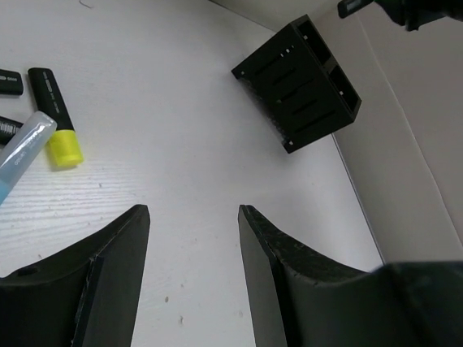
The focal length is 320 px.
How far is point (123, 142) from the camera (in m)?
0.36
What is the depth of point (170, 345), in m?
0.31
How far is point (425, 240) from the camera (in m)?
0.70
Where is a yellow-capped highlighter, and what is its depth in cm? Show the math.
Pixel: (65, 149)
Edge pixels: (39, 67), (70, 166)
Span in pixels = √((70 − 39)² + (166 − 67)²) = 104 px
Real span ≈ 10.6 cm
Depth = focal length × real span / span in pixels = 320 × 10.6 / 104 = 32.6 cm
